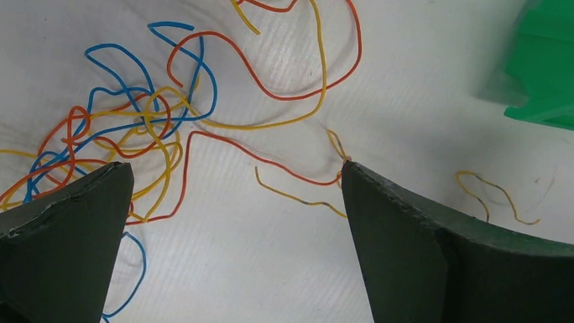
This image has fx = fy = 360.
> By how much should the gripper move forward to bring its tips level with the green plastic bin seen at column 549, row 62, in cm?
8.1
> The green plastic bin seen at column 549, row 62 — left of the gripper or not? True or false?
False.
